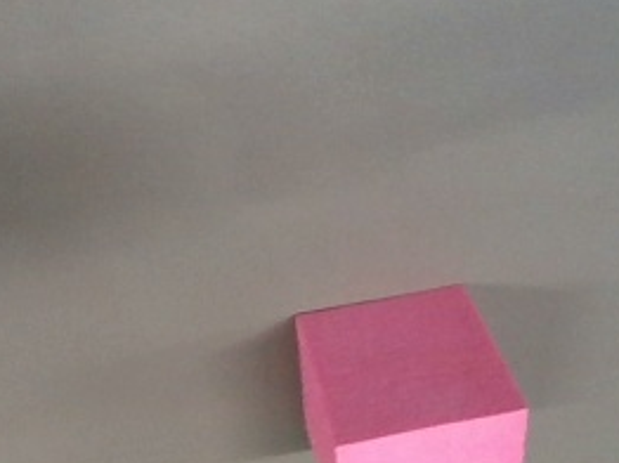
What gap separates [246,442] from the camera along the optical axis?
0.349 metres

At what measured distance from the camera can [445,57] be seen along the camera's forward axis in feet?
0.879

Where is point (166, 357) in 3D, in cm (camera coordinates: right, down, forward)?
(-5.0, 4.4, 31.4)

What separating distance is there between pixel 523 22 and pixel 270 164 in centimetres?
8.2

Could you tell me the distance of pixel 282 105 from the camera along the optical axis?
26.5 centimetres

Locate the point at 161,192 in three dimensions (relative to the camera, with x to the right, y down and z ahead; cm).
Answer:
(-4.5, -1.2, 27.4)

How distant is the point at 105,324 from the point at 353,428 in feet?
0.291

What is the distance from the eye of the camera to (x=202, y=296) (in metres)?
0.302

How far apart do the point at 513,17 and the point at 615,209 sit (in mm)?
85

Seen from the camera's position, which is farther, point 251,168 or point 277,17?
point 251,168

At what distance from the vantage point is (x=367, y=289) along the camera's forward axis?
12.39 inches

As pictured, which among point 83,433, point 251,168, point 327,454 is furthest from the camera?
point 83,433

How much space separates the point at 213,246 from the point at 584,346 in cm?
15.1

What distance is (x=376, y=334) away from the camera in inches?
12.10

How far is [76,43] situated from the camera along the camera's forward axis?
241mm

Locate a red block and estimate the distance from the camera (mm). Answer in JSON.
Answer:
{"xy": [412, 419], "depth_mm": 278}

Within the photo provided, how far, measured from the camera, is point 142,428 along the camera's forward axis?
1.092 feet

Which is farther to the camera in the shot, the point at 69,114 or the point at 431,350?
the point at 431,350
